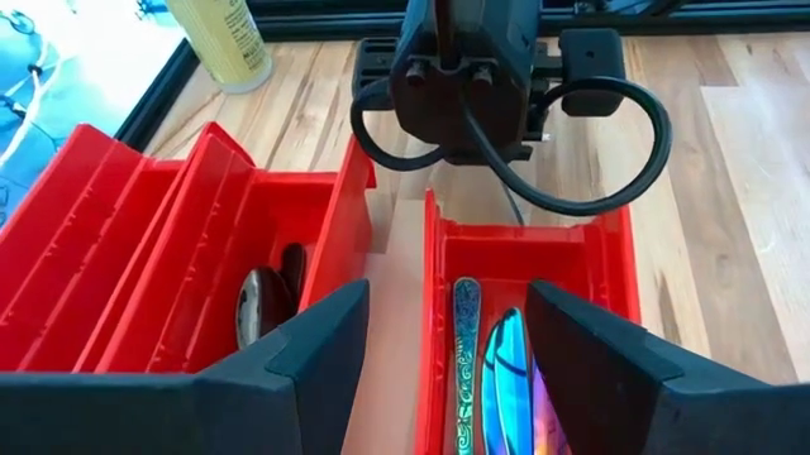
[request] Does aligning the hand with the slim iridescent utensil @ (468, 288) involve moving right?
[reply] Yes
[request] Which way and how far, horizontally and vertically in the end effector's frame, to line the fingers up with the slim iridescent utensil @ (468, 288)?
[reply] 31 millimeters right, 81 millimeters down
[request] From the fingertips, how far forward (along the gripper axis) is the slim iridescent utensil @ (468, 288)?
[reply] 161 millimeters
